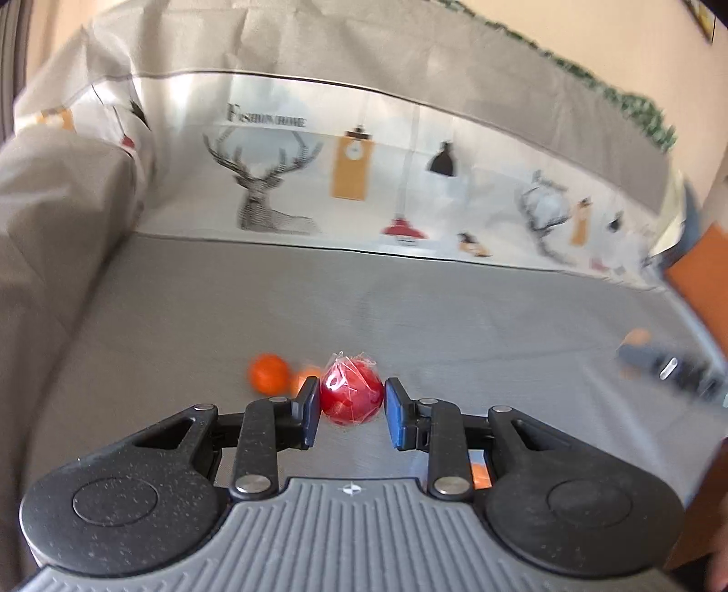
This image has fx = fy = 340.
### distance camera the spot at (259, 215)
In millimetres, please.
Depth: 508 millimetres.

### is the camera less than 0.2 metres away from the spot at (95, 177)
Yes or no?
No

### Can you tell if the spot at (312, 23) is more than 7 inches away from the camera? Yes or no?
Yes

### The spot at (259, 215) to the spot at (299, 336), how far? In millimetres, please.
Approximately 243 millimetres.

